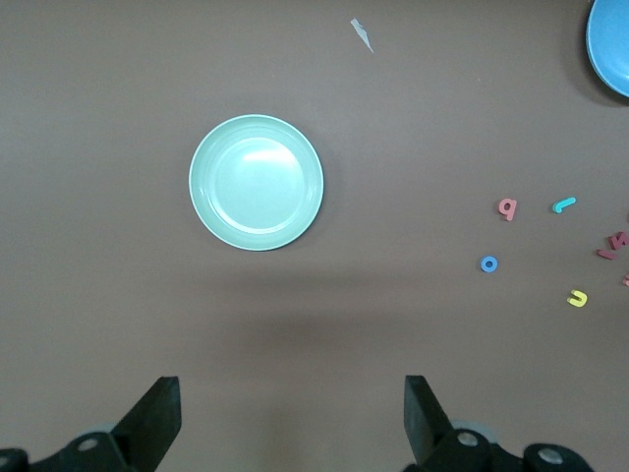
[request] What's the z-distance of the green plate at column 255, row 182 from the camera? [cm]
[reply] 57.7
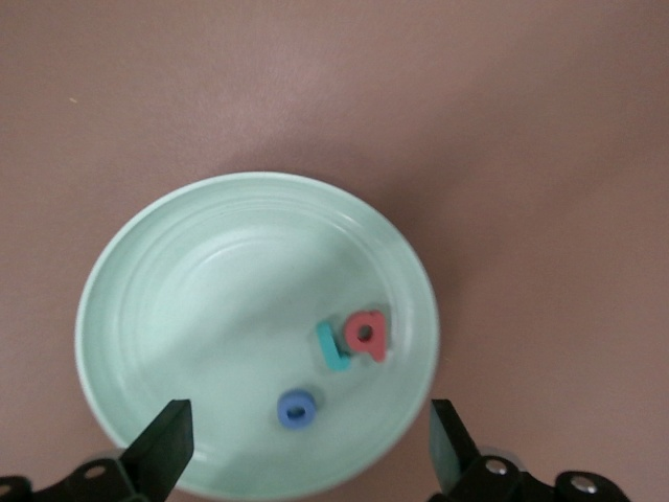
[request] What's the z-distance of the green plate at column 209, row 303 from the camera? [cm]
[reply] 23.5
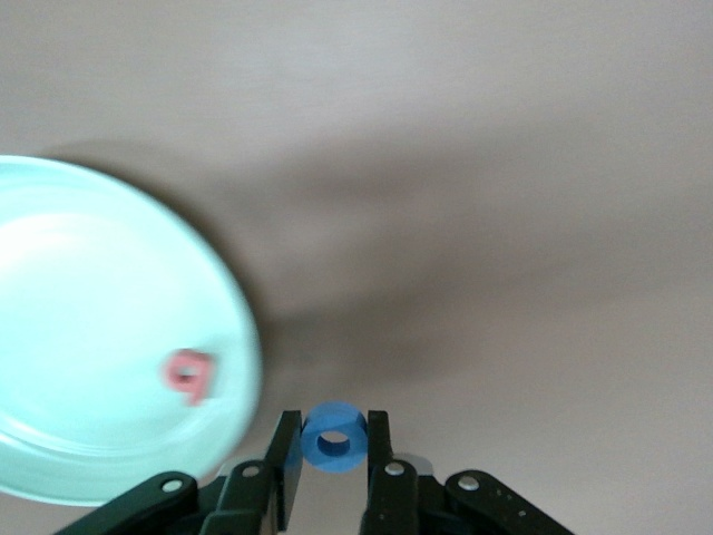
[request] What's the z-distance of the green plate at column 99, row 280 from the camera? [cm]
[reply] 22.7
